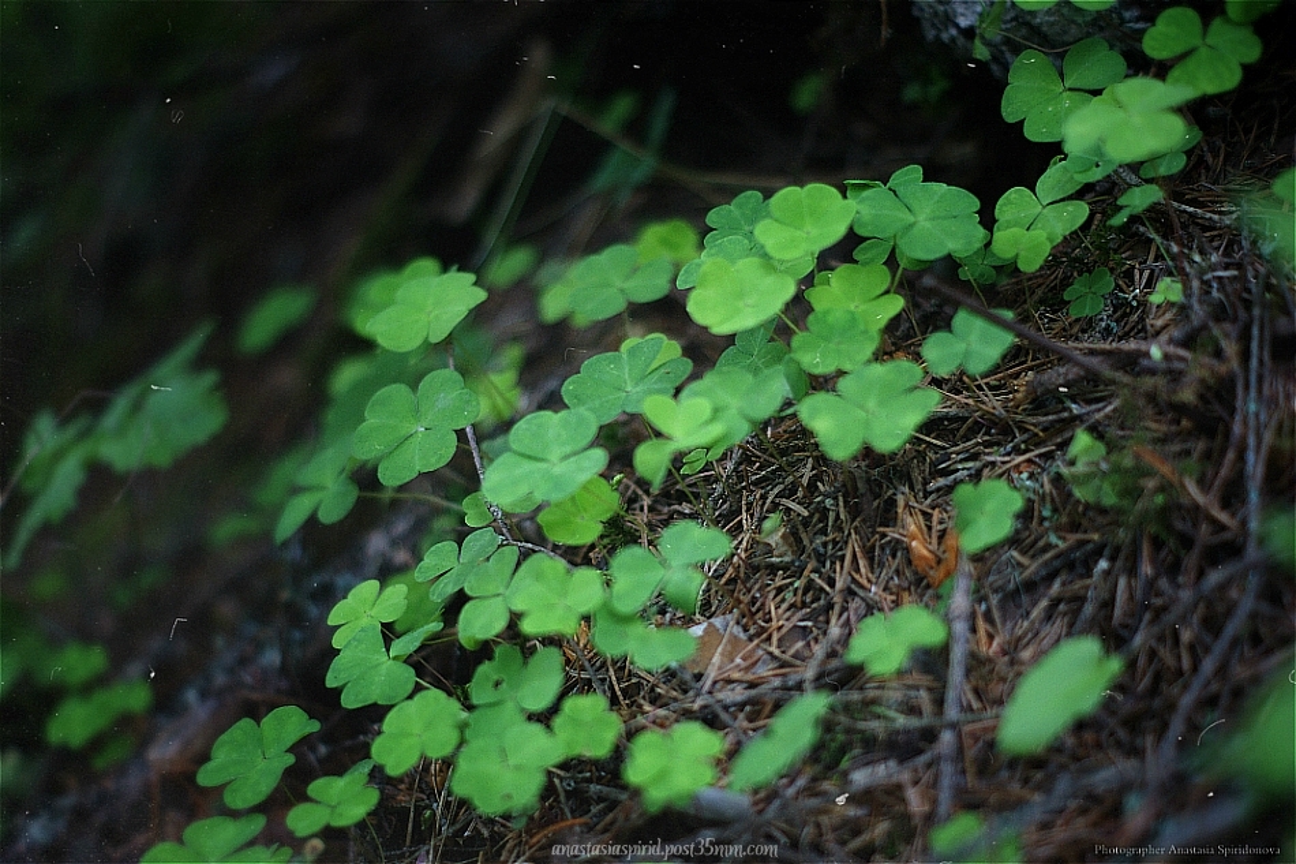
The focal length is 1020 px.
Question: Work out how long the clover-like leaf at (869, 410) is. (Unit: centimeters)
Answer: 3.2

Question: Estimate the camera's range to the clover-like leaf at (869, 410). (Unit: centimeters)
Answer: 25.2

